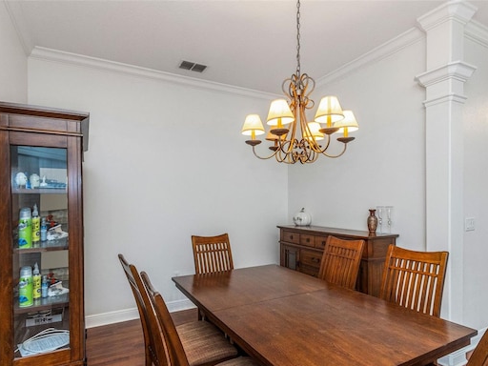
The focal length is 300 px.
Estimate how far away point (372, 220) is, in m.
2.980
